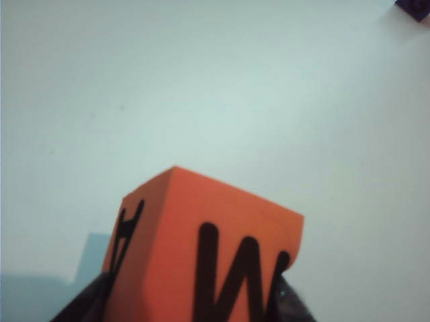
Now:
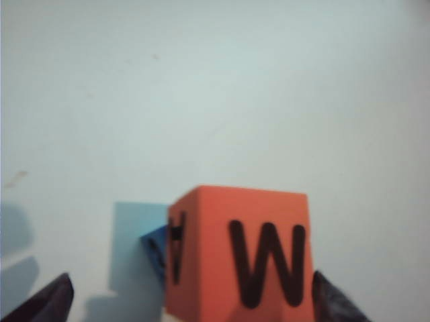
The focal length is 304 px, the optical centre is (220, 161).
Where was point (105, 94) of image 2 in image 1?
[62, 149]
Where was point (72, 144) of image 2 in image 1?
[27, 202]
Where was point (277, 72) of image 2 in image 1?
[246, 103]
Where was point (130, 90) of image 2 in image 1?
[89, 141]
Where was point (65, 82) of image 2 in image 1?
[21, 142]
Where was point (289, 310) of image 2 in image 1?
out of view
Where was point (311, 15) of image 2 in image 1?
[277, 46]
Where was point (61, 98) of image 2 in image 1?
[17, 158]
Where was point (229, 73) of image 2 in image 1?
[194, 111]
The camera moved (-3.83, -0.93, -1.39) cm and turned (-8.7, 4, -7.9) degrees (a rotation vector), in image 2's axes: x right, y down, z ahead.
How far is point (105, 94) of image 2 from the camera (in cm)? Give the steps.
Match in image 1: (62, 149)
Lens distortion: small
With the camera's turn undone = (62, 149) rotated by (8.7, -4, 7.9) degrees = (36, 76)
Parallax in x = 36 - 105 = -69 px
Pixels from centre = 36 - 220 = -184 px
Depth = (focal length * move right - pixels from centre * move ahead) / parallax = (304 * (-3.83) - (-184) * (-1.39)) / (-69) = (-1164.32 - 255.76) / (-69) = -1420.08 / (-69) = 20.6 cm
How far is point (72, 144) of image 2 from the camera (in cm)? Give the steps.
Match in image 1: (27, 202)
Lens distortion: small
With the camera's turn undone = (27, 202) rotated by (8.7, -4, 7.9) degrees = (-4, 127)
Parallax in x = -4 - 72 = -76 px
Pixels from centre = -4 - 220 = -224 px
Depth = (focal length * move right - pixels from centre * move ahead) / parallax = (304 * (-3.83) - (-224) * (-1.39)) / (-76) = (-1164.32 - 311.36) / (-76) = -1475.68 / (-76) = 19.4 cm
